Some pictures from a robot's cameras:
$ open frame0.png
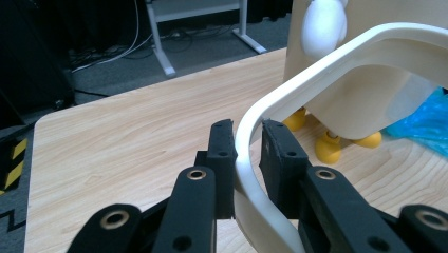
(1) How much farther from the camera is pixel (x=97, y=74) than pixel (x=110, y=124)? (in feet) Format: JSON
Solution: {"value_ft": 4.1}
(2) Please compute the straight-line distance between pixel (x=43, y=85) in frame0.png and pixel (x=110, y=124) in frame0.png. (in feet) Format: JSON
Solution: {"value_ft": 3.8}
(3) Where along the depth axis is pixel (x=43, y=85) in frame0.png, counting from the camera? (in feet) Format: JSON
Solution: {"value_ft": 4.0}
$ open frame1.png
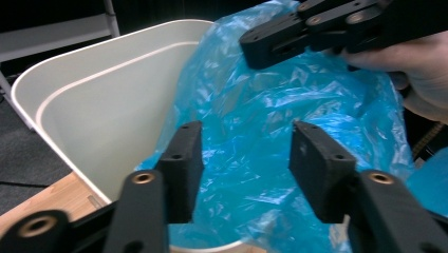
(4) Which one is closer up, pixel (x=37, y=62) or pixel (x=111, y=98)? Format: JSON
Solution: {"value": "pixel (x=111, y=98)"}
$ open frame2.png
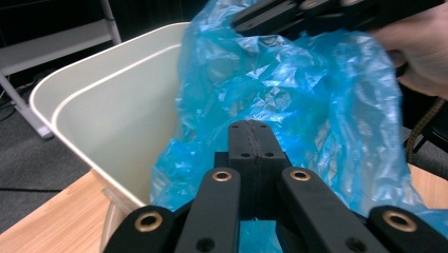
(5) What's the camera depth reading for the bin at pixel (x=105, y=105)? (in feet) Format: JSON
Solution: {"value_ft": 0.7}
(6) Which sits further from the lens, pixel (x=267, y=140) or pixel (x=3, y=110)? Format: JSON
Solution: {"value": "pixel (x=3, y=110)"}
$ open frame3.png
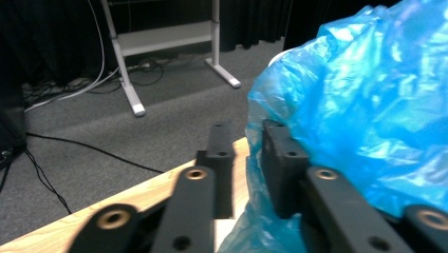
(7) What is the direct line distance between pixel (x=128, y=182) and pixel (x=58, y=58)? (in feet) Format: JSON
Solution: {"value_ft": 3.6}
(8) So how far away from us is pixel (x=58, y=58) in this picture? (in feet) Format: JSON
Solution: {"value_ft": 5.1}
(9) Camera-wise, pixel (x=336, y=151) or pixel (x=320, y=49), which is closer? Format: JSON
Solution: {"value": "pixel (x=336, y=151)"}
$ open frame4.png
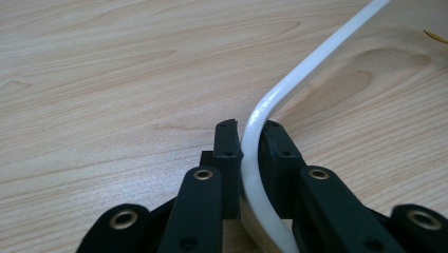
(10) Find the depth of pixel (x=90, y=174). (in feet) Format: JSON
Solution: {"value_ft": 0.4}
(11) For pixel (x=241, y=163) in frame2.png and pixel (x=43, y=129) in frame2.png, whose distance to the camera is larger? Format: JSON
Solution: {"value": "pixel (x=43, y=129) in frame2.png"}
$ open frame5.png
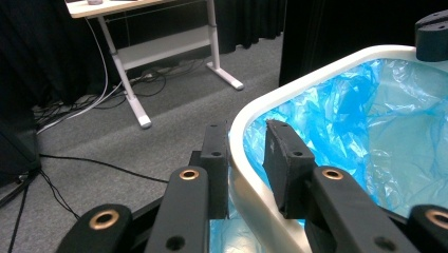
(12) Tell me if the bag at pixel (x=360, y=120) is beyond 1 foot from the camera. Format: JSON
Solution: {"value": false}
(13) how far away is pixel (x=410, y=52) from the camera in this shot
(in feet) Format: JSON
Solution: {"value_ft": 0.5}
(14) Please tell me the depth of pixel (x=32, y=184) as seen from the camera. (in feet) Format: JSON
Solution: {"value_ft": 4.0}
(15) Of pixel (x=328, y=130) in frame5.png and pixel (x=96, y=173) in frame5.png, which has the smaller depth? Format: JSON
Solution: {"value": "pixel (x=328, y=130) in frame5.png"}
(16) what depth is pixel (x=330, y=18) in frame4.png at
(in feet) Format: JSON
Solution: {"value_ft": 0.6}
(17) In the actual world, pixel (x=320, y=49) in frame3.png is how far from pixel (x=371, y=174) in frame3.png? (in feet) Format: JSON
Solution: {"value_ft": 0.2}
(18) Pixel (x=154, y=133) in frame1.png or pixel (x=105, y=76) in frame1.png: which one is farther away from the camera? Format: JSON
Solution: {"value": "pixel (x=154, y=133) in frame1.png"}
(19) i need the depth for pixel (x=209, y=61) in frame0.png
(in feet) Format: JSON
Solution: {"value_ft": 5.7}
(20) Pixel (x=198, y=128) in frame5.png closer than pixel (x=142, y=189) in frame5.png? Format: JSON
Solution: {"value": false}
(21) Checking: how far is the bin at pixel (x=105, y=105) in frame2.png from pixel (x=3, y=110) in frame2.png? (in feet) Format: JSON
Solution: {"value_ft": 6.0}
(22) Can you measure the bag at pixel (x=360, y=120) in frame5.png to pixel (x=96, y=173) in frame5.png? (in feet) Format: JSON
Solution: {"value_ft": 4.5}
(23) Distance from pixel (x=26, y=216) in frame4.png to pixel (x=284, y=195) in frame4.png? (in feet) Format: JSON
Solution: {"value_ft": 0.4}
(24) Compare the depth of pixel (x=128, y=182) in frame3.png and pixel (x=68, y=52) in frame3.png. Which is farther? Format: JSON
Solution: {"value": "pixel (x=68, y=52) in frame3.png"}
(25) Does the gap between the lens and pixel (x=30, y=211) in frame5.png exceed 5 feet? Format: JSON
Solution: {"value": false}
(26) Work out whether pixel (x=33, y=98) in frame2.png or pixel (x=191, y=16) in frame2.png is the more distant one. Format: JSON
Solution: {"value": "pixel (x=191, y=16) in frame2.png"}
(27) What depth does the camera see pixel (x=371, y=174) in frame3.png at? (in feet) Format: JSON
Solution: {"value_ft": 0.3}
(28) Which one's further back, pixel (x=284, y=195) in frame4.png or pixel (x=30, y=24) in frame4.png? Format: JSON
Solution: {"value": "pixel (x=30, y=24) in frame4.png"}
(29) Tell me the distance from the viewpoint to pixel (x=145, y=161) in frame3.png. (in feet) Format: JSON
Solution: {"value_ft": 4.0}
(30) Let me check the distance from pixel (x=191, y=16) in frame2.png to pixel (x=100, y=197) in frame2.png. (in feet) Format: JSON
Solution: {"value_ft": 4.1}
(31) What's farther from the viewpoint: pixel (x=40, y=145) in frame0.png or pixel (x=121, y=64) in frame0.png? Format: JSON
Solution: {"value": "pixel (x=121, y=64) in frame0.png"}
